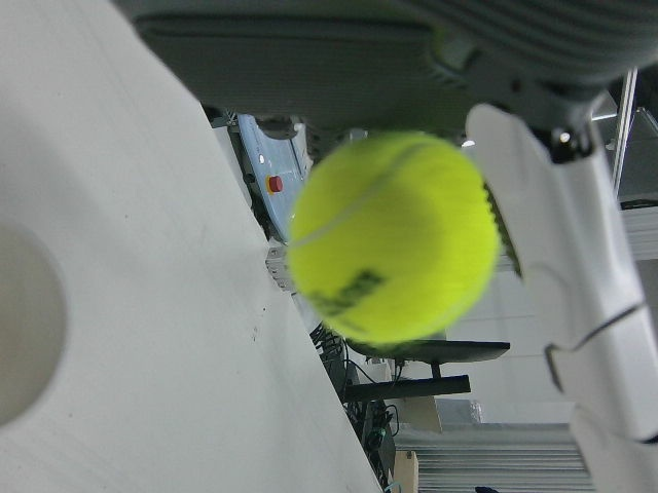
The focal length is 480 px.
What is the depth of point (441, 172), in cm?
18.3
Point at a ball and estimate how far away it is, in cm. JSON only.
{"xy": [391, 237], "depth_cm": 18.4}
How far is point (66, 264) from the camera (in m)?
0.35
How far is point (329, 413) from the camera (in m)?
0.92
